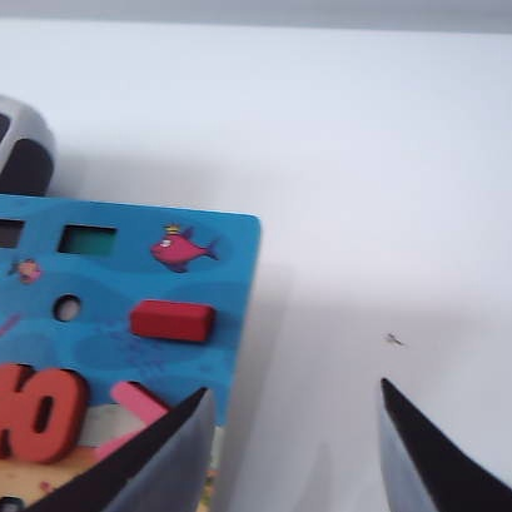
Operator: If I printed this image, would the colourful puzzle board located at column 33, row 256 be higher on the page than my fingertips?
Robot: Yes
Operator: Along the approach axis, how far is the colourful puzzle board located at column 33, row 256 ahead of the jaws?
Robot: About 130 millimetres
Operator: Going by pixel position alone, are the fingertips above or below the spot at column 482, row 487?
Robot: Above
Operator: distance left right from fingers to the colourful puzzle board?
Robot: 124 millimetres left
